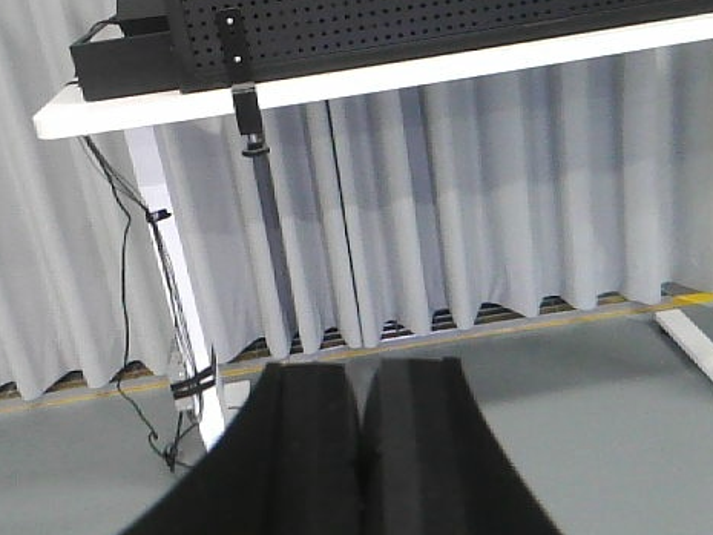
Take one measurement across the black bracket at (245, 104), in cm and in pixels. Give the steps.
Physical size ≈ 17.9 cm
Edge pixels: (227, 10), (256, 156)
Size in pixels = √((256 - 227)² + (156 - 10)²) = 149 px
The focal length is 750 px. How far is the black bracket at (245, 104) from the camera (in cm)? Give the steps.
Distance = focal length × physical size / size in pixels = 750 × 17.9 / 149 = 90.1 cm
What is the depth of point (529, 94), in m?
1.70
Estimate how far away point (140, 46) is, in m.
0.94
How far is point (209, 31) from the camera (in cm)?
92.5
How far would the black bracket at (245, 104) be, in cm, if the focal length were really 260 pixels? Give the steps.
Distance = focal length × physical size / size in pixels = 260 × 17.9 / 149 = 31.2 cm
